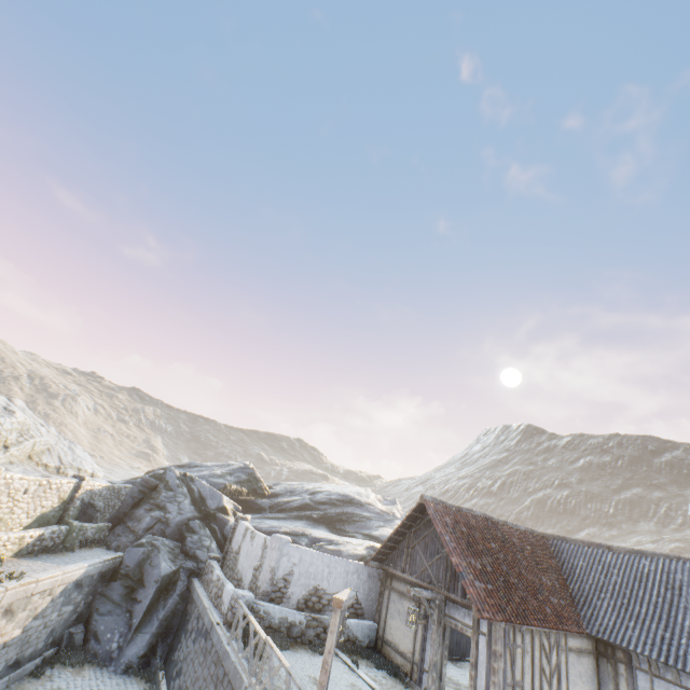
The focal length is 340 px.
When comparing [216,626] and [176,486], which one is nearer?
[216,626]

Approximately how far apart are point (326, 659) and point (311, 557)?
775 centimetres

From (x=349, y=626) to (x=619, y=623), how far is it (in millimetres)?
9518

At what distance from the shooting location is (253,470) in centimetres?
3048

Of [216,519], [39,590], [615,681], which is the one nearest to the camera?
[615,681]

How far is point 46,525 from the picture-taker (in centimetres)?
1681

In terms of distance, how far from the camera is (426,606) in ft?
38.4

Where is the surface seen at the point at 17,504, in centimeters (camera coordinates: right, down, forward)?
(-1402, 681, 1478)

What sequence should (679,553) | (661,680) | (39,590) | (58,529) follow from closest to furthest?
(661,680)
(39,590)
(58,529)
(679,553)

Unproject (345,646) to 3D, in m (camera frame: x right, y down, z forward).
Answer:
(0.02, 11.80, 13.51)

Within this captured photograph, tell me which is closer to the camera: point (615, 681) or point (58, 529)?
point (615, 681)

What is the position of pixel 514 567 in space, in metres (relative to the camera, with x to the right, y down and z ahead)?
(6.37, 8.35, 12.95)

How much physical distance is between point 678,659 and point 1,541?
23426 millimetres

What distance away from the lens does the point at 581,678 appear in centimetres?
1147

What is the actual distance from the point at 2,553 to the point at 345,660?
13824 mm

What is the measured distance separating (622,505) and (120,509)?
9914cm

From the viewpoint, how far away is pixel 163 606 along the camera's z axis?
53.7ft

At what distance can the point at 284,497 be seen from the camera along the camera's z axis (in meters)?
30.6

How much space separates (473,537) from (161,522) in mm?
16806

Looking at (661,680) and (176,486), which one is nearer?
(661,680)

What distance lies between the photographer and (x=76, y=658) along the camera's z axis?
14219mm

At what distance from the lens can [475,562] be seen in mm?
11953

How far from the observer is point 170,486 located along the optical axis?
71.7ft
